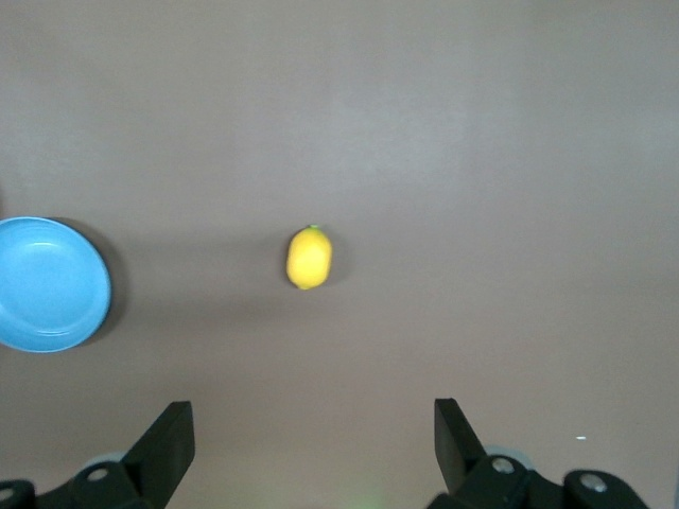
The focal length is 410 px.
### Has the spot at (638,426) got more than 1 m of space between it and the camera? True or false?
False

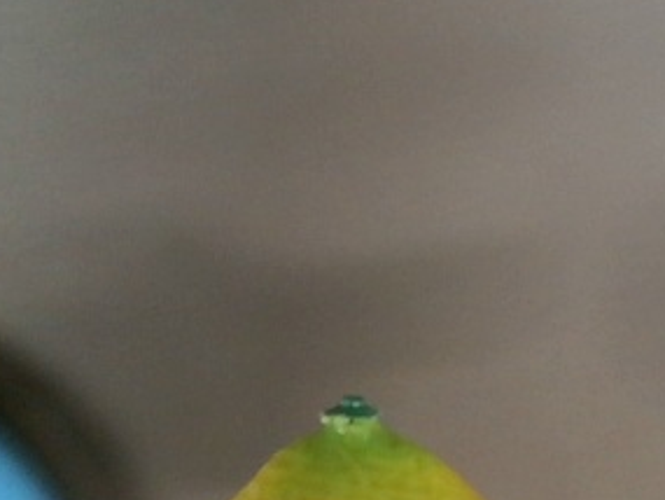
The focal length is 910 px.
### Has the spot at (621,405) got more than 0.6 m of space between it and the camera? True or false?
False

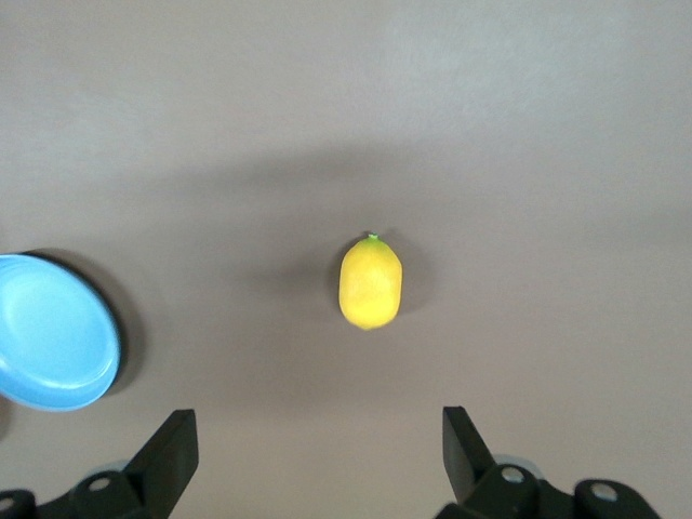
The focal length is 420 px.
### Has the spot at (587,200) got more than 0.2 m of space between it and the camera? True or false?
True

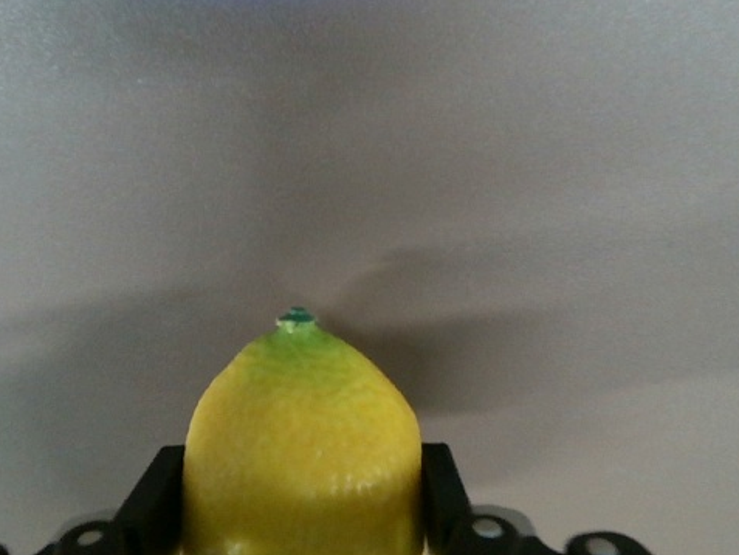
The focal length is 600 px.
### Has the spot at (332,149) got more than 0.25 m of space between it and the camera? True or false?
False

